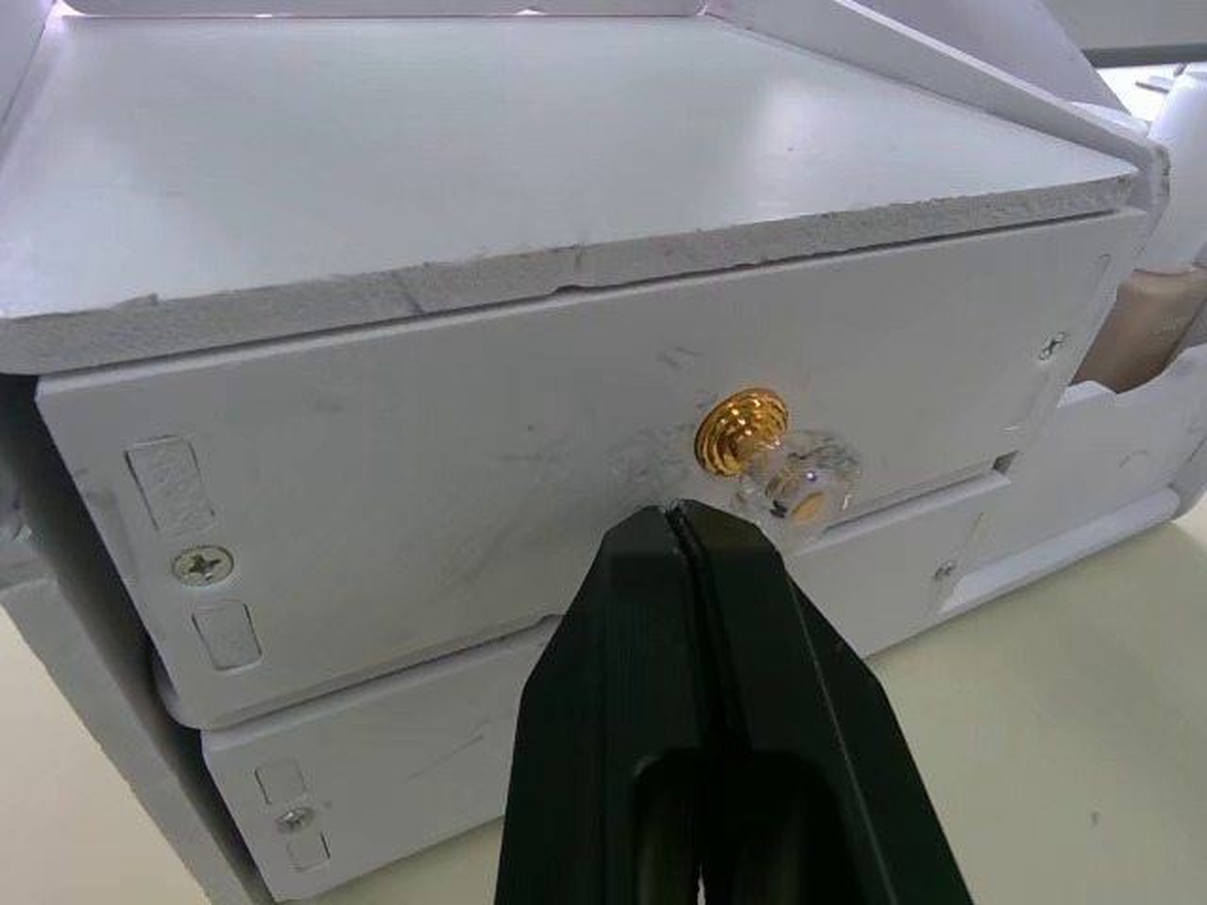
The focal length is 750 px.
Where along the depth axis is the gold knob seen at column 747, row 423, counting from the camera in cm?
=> In this image, the depth of the gold knob seen at column 747, row 423 is roughly 9.2 centimeters.
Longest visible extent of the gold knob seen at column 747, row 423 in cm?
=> The maximum extent of the gold knob seen at column 747, row 423 is roughly 1.3 centimeters.
